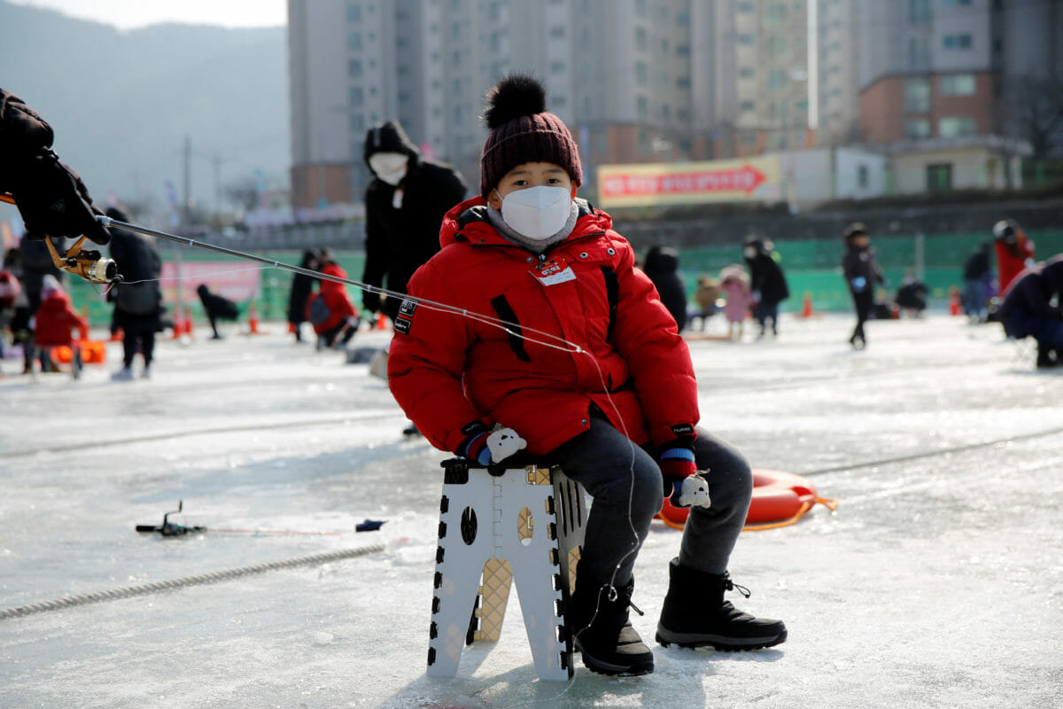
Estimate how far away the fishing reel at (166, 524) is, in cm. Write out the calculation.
Opposite edges: (135, 530), (182, 503)
Actual span: about 20.1 cm
Span in pixels = sqrt((182 - 135)^2 + (530 - 503)^2) = 54 px
Focal length: about 1150 px
Distance = focal length * actual span / span in pixels = 1150 * 20.1 / 54 = 428.1 cm
